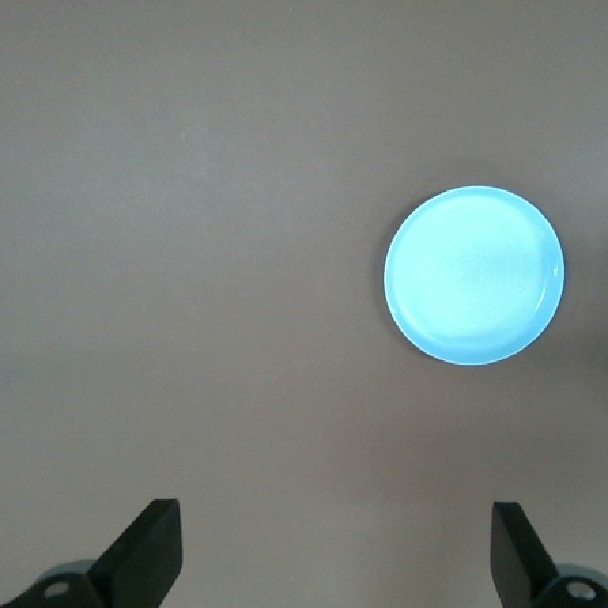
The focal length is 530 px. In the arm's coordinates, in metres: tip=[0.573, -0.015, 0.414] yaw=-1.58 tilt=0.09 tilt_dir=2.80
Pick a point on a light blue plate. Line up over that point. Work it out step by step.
Light blue plate: pixel (475, 261)
Going straight down, the gripper lands at: (370, 322)
Offset right in the picture ≈ 0.111 m
Offset up in the picture ≈ 0.064 m
Picture right, in the arm's axes = (cos(yaw), sin(yaw)) = (cos(-1.58), sin(-1.58)) = (-0.009, -1.000)
Picture up, in the arm's axes = (-sin(yaw), cos(yaw)) = (1.000, -0.009)
Move = offset right * picture right + offset up * picture up = 0.111 * (-0.009, -1.000) + 0.064 * (1.000, -0.009) = (0.063, -0.112) m
Goal = tip + move = (0.573, -0.015) + (0.063, -0.112) = (0.636, -0.127) m
Length of the move = sqrt(0.063^2 + (-0.112)^2) = 0.129 m
Lined up before moving (within 0.02 m)? 0.129 >= 0.02, so no
